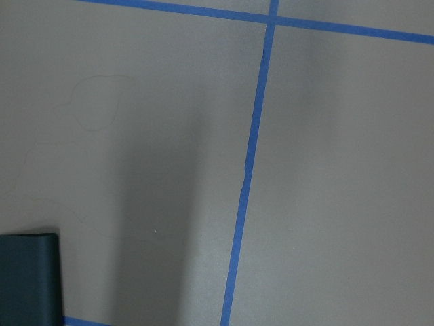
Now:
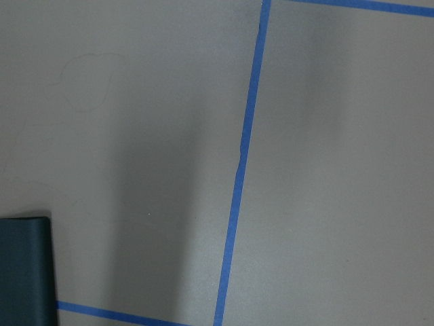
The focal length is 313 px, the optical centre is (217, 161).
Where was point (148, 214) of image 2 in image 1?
[155, 231]
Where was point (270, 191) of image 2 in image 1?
[274, 210]
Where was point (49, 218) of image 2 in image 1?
[57, 234]
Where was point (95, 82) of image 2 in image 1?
[105, 103]
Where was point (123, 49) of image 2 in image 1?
[132, 72]
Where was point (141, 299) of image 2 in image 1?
[147, 315]
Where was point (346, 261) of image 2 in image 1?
[348, 278]
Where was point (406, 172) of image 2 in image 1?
[405, 191]
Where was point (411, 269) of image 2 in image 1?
[410, 286]
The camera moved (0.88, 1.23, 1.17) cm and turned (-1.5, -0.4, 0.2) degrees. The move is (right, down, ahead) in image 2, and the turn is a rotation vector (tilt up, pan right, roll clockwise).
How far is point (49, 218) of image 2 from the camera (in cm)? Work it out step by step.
Same point in image 1: (57, 234)
Lens distortion: small
With the camera's turn undone = (57, 234) rotated by (1.5, 0.4, -0.2) degrees = (61, 226)
Disparity in x = 61 - 49 = 12 px
Pixels from centre = 61 - 217 = -156 px
Depth = (focal length × move right - pixels from centre × move ahead) / disparity = (313 × 0.88 - (-156) × 1.17) / 12 = (275.44 - (-182.52)) / 12 = 457.96 / 12 = 38.2 cm
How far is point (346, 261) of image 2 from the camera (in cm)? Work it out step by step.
Same point in image 1: (348, 278)
Lens distortion: small
With the camera's turn undone = (348, 278) rotated by (1.5, 0.4, -0.2) degrees = (350, 269)
Disparity in y = 269 - 261 = 8 px, too small to triangulate
Estimated depth ≈ 35.4 cm
